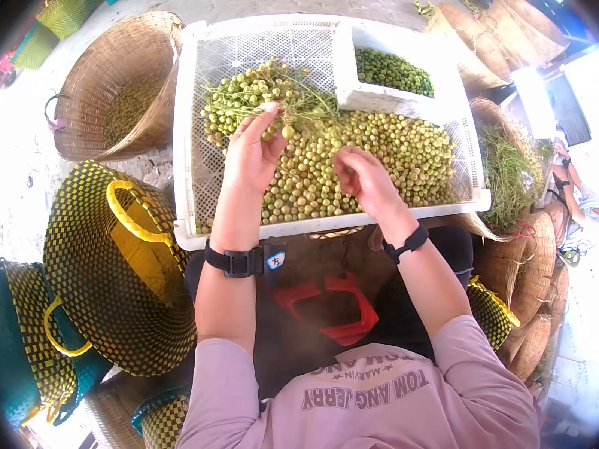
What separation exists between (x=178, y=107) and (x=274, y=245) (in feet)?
1.276

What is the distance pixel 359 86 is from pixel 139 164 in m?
1.006

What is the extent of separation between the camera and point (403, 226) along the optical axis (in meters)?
0.315

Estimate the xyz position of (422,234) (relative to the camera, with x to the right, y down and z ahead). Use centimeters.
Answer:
(18.5, 1.4, 31.1)

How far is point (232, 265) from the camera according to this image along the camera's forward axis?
28.5 centimetres

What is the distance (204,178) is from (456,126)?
72.4 cm

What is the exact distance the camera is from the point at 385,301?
942mm

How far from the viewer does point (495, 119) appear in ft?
2.445

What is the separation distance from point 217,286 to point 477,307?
4.249 ft

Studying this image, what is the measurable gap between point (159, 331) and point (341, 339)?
711 millimetres

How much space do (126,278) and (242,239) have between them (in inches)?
35.10

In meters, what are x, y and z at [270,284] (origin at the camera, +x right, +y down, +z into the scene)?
(-0.129, 0.259, 0.972)

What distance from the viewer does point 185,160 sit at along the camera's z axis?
43.1 cm

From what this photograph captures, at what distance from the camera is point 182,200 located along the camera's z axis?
42.0 centimetres

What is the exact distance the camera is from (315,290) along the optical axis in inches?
31.87

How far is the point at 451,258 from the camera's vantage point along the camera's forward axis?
45.2 centimetres

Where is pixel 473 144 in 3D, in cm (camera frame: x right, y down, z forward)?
(52.6, -25.1, 52.0)

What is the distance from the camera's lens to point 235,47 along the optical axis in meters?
0.463

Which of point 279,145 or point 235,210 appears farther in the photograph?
point 279,145
